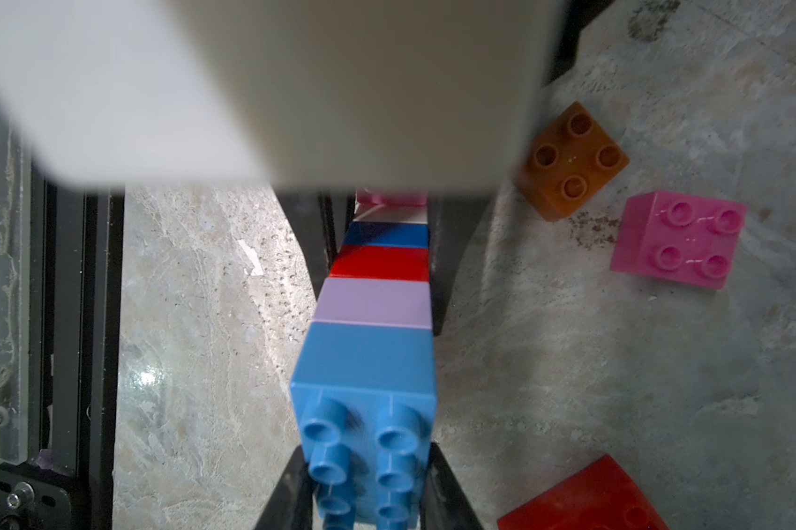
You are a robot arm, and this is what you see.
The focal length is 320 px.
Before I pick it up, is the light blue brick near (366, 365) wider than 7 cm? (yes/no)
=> No
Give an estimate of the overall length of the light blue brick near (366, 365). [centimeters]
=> Around 5.2 cm
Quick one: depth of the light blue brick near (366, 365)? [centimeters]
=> Around 7.3 cm
